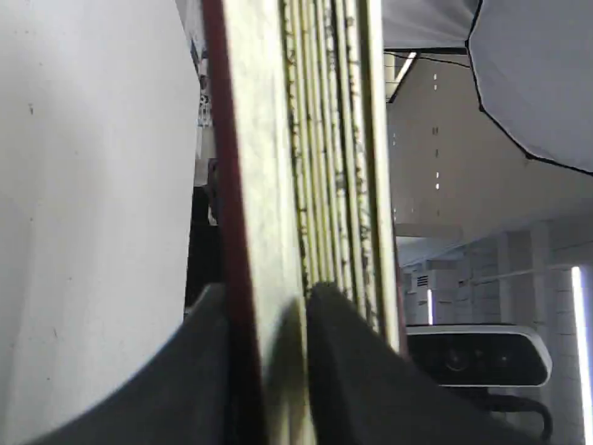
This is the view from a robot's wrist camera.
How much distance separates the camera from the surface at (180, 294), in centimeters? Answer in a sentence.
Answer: The surface at (180, 294) is at a depth of 67.4 cm.
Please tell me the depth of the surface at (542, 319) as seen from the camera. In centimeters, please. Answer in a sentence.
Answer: Looking through the camera, the surface at (542, 319) is about 482.1 cm away.
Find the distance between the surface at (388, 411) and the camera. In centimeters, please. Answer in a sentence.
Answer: The distance from the camera to the surface at (388, 411) is 7.0 cm.
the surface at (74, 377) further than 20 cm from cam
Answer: Yes.
